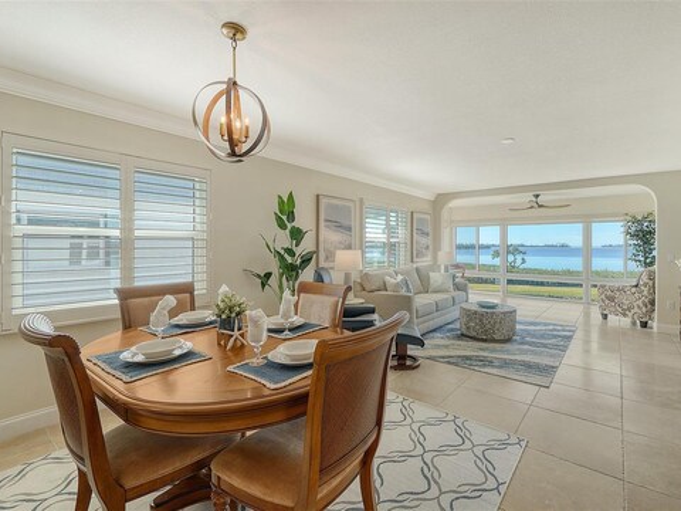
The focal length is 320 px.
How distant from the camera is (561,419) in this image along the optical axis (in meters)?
2.31

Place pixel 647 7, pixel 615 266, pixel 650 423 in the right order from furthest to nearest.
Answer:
pixel 615 266, pixel 650 423, pixel 647 7

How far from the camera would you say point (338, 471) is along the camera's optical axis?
46.2 inches

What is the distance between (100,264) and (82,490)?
190 cm

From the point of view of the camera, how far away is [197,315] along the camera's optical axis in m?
2.23

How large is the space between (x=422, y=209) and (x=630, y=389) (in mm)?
4712

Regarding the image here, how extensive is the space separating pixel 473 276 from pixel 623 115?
20.4ft

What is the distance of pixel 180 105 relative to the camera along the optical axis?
2.94 m

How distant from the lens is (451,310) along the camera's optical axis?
17.4ft

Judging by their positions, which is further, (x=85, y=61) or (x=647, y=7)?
(x=85, y=61)

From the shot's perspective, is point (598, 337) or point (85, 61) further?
point (598, 337)

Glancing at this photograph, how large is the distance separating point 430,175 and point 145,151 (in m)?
3.94

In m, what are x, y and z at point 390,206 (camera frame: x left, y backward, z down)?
(-0.98, -5.90, -0.91)

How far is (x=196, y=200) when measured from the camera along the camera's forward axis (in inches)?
136

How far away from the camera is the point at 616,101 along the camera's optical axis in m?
2.36

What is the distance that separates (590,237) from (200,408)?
840 centimetres

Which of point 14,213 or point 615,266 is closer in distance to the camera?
point 14,213

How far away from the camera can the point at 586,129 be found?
9.75 feet

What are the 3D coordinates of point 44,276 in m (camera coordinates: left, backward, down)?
(2.15, -2.66, 0.15)

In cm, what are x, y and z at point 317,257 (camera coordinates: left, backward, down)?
(28, -464, 3)

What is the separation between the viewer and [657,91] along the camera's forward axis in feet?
7.13

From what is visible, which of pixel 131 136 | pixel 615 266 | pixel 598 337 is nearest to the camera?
pixel 131 136

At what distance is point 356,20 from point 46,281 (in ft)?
9.28
